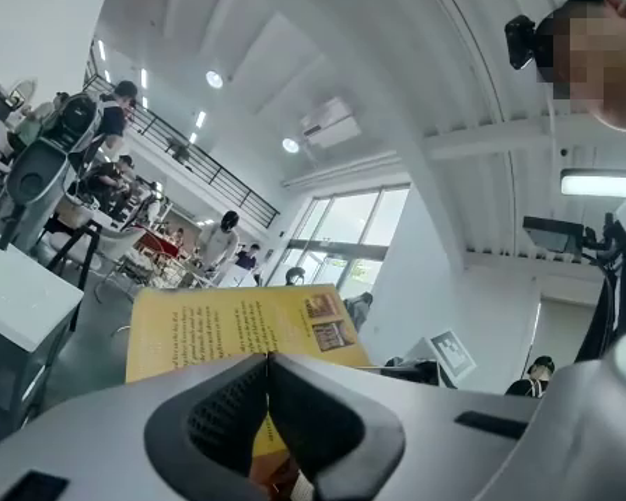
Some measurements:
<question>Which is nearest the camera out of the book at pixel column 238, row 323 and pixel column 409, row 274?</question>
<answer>The book at pixel column 238, row 323</answer>
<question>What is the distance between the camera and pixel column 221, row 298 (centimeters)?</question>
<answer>20.5 cm</answer>
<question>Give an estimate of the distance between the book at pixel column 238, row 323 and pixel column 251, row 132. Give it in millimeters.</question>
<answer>6562 mm</answer>
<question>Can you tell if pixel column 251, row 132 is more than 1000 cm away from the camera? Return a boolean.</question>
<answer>False</answer>
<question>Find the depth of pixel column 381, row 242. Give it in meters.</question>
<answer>4.439 m</answer>
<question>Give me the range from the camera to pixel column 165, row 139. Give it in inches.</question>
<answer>182.3 in</answer>
